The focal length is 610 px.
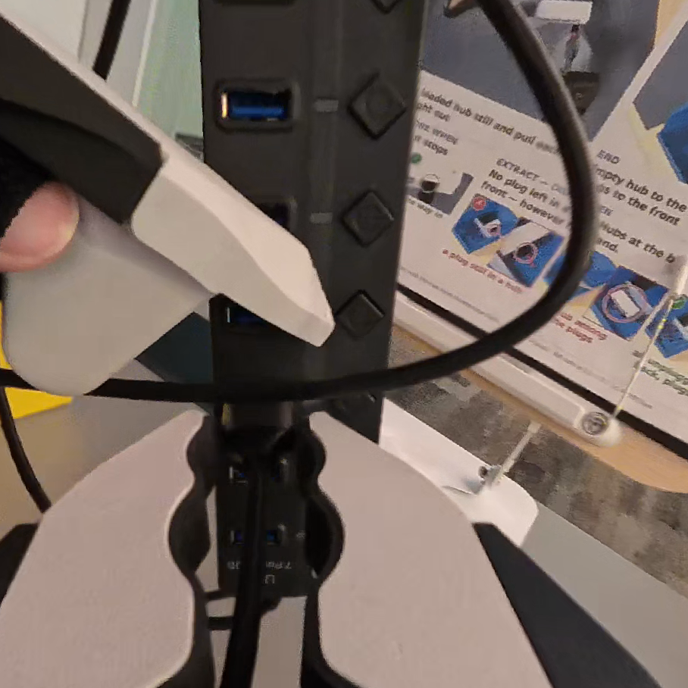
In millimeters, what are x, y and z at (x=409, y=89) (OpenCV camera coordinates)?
(12, -50, 140)

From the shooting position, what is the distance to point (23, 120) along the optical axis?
0.100 m

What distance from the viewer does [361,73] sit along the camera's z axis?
13.8 centimetres

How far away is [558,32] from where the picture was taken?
1.242 feet

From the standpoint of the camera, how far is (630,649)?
0.403 meters

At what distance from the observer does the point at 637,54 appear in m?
0.365

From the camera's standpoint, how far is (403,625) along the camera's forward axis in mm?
74

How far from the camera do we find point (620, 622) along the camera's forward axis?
0.424m

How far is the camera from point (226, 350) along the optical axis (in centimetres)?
14.9

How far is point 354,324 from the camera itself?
0.153 m
